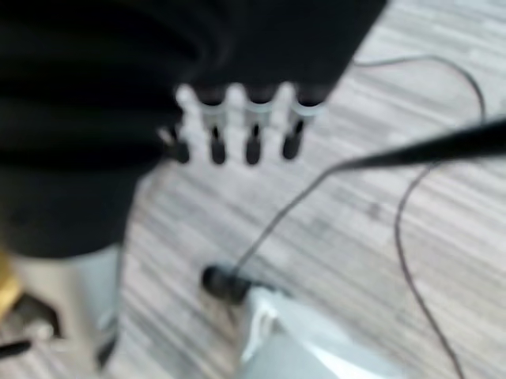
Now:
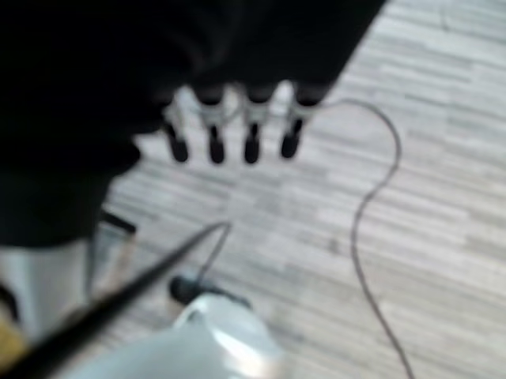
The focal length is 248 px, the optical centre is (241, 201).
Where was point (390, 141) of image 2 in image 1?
[477, 108]
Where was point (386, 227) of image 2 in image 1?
[445, 202]
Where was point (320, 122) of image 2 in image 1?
[393, 75]
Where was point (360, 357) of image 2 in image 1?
[375, 329]
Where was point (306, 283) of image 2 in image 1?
[332, 241]
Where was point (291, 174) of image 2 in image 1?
[345, 128]
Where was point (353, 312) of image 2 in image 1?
[378, 282]
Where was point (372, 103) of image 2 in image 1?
[465, 62]
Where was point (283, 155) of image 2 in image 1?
on the gripper
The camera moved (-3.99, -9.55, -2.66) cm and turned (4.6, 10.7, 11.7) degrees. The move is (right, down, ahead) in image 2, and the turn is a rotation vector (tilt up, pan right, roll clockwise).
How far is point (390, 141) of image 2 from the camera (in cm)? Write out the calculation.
In image 1: (477, 108)
Lens distortion: small
Corrected for the turn = (477, 108) rotated by (-4.6, -10.7, -11.7) degrees = (379, 106)
Disparity in y = 106 - 141 = -35 px
Pixels from centre = 106 - 201 = -95 px
Depth = (focal length · move down - pixels from centre · move ahead) / disparity = (248 · (-9.55) - (-95) · (-2.66)) / (-35) = (-2368.4 - 252.7) / (-35) = -2621.1 / (-35) = 74.9 cm
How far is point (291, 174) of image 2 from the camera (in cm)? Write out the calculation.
In image 1: (345, 128)
Lens distortion: small
Corrected for the turn = (345, 128) rotated by (-4.6, -10.7, -11.7) degrees = (279, 139)
Disparity in y = 139 - 174 = -35 px
Pixels from centre = 139 - 201 = -62 px
Depth = (focal length · move down - pixels from centre · move ahead) / disparity = (248 · (-9.55) - (-62) · (-2.66)) / (-35) = (-2368.4 - 164.92) / (-35) = -2533.32 / (-35) = 72.4 cm
